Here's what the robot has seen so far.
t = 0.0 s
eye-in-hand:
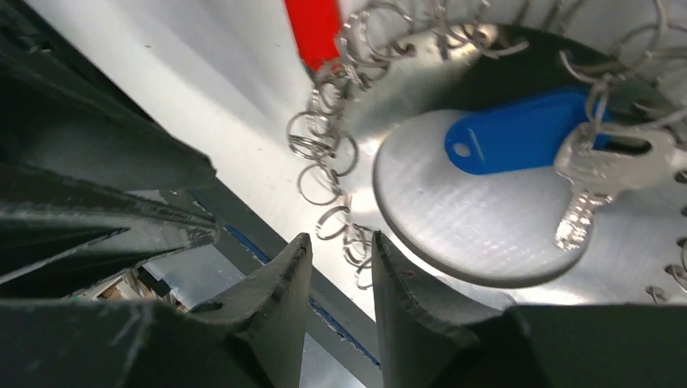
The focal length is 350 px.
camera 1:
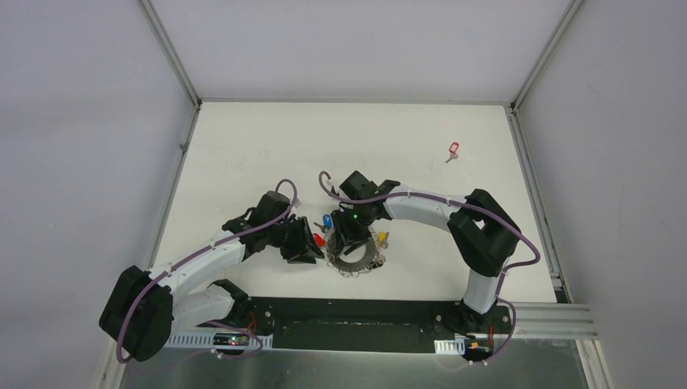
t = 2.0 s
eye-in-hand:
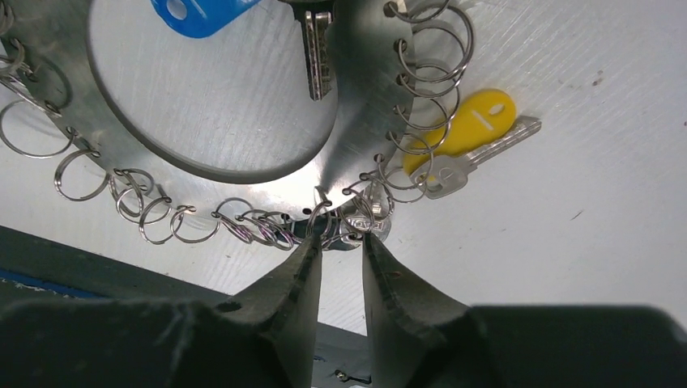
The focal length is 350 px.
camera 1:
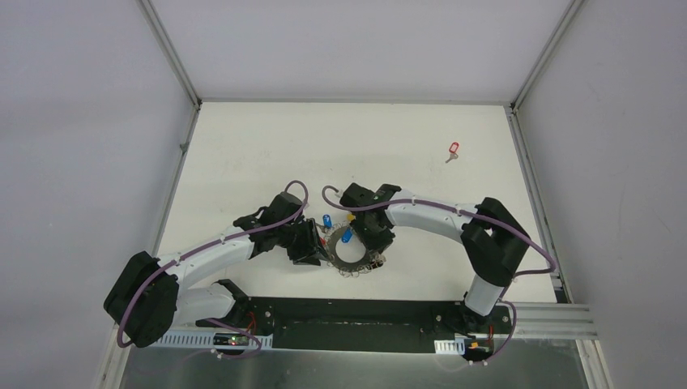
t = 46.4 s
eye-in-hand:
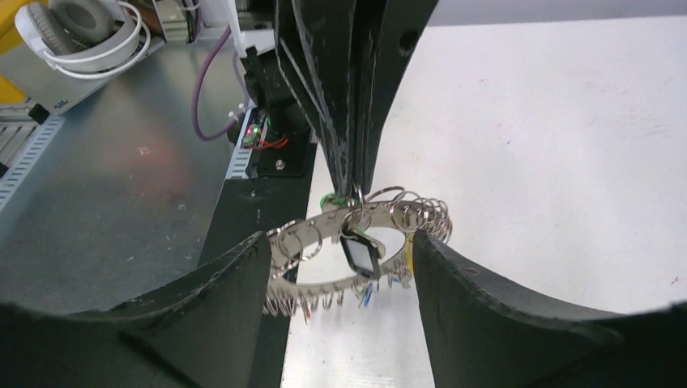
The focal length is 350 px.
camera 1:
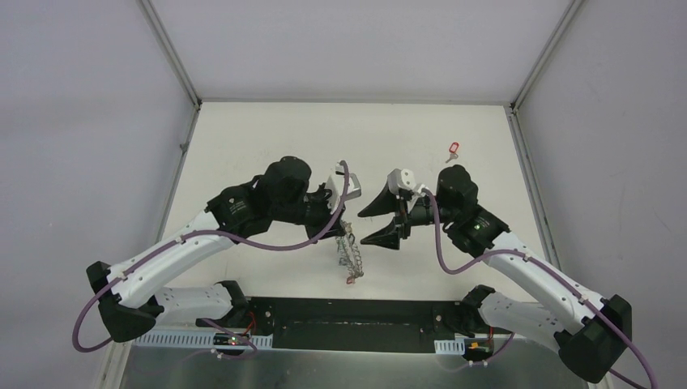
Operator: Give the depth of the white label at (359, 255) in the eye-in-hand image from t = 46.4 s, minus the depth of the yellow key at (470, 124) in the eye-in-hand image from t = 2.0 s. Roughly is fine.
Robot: 4 cm
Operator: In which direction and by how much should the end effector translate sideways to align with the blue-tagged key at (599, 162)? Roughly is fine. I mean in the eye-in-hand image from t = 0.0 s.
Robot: Right by 8 cm
